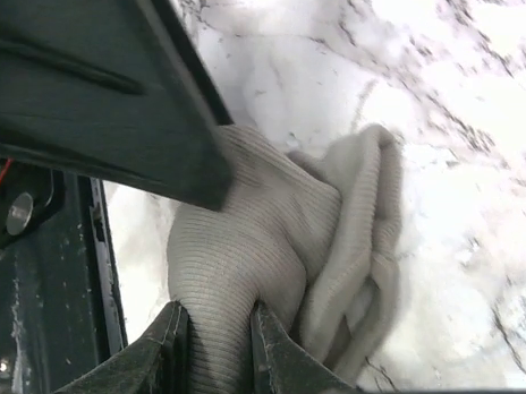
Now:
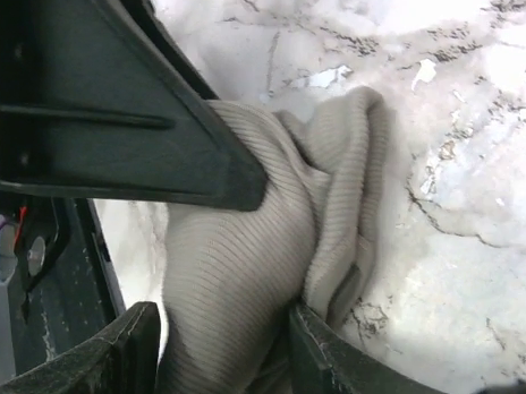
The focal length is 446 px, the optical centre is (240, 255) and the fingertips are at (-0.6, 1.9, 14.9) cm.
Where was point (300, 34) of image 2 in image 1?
[402, 93]
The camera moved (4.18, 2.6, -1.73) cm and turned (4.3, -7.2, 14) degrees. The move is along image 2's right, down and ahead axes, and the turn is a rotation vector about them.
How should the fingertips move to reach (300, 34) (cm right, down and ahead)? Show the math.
Same point in image 1: (402, 93)
Lens distortion: small
Without the rotation = (402, 93) rotated by (-4.3, 7.2, -14) degrees = (421, 81)
Disparity in x = 421 - 300 = 121 px
Pixels from centre = 421 - 240 = 181 px
Depth = (focal length · move right - pixels from centre · move ahead) / disparity = (446 · 4.18 - 181 · (-1.73)) / 121 = (1864.28 - (-313.13)) / 121 = 2177.41 / 121 = 18.0 cm
Right of the camera ≈ 2.5 cm
Down from the camera ≈ -9.1 cm
From the fingertips = (right, down, depth) - fingertips = (2.5, -9.1, 18.0) - (-0.6, 1.9, 14.9) = (3.1, -11.0, 3.1) cm
Would closing now pinch that exact spot? no
